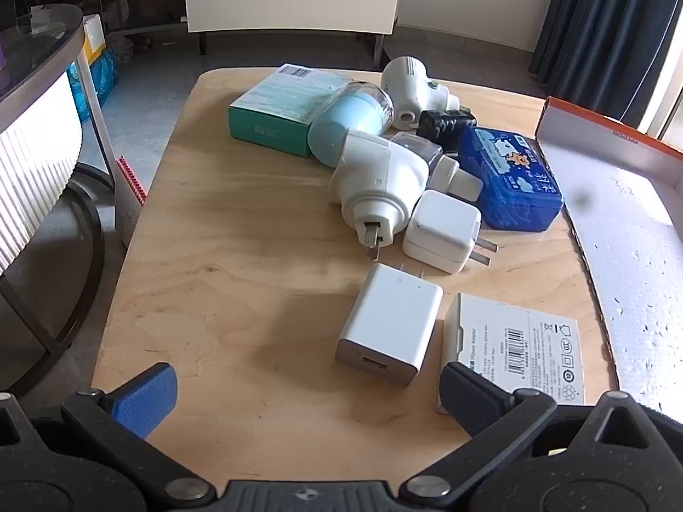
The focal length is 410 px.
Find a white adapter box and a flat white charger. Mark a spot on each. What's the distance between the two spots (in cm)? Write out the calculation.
White adapter box: pixel (512, 346), depth: about 17.9 cm
Flat white charger: pixel (388, 324), depth: about 18.5 cm
Gap in the image plane: about 6.3 cm
Depth gap = 18.5 - 17.9 = 0.6 cm
Total distance = sqrt(gap in the image plane^2 + depth gap^2) = sqrt(6.3^2 + 0.6^2) = 6.3 cm
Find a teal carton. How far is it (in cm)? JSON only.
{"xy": [284, 110], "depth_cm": 28.7}
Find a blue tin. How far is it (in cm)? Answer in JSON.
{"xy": [512, 178], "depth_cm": 25.0}
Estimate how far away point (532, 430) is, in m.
0.073
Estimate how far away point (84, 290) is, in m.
0.633
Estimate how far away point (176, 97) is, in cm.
105.9
